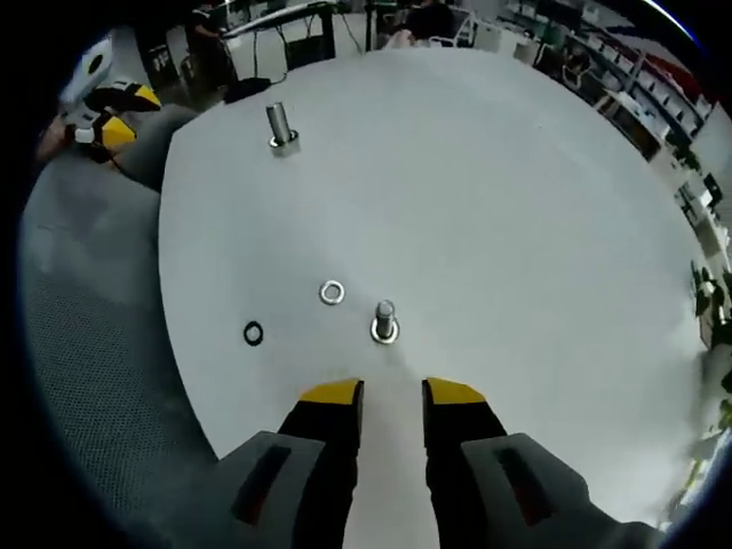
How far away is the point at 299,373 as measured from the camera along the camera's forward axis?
15.6cm

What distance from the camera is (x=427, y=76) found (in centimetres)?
36.2

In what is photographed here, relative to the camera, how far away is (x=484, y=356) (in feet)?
0.528

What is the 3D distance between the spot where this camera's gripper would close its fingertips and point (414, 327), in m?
0.047

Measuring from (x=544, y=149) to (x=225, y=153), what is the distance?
47.1 cm

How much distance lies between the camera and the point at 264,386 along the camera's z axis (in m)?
0.151

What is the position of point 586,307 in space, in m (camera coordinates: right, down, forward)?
(0.201, 0.033, 0.174)

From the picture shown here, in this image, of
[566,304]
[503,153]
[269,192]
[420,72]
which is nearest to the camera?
[566,304]

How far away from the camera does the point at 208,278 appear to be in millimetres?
185

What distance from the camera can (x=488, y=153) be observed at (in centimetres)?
25.3

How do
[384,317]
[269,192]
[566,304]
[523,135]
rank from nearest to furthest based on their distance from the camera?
[384,317] < [566,304] < [269,192] < [523,135]

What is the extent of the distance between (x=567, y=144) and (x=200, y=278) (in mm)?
566

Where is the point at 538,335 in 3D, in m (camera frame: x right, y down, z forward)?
(0.129, 0.052, 0.166)

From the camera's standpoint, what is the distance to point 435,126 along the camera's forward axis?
273 millimetres

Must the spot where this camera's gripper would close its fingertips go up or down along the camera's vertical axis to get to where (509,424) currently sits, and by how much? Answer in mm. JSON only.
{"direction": "down", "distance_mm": 60}

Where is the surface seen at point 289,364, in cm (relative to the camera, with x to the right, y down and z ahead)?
(-6.7, 6.6, 15.9)

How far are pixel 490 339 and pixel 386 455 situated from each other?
0.115 meters

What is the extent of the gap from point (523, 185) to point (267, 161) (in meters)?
0.304

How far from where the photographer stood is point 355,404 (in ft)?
0.273

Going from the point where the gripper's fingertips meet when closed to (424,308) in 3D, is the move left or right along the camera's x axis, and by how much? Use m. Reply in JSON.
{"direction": "right", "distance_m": 0.020}

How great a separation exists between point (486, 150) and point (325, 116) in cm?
22.5

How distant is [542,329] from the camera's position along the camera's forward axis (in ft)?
0.549

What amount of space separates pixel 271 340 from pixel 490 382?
0.546 feet

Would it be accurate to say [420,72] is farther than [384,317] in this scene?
Yes

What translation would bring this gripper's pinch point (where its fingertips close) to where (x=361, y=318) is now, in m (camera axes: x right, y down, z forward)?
(-0.026, -0.022, 0.046)

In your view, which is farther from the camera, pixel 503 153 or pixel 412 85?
pixel 412 85
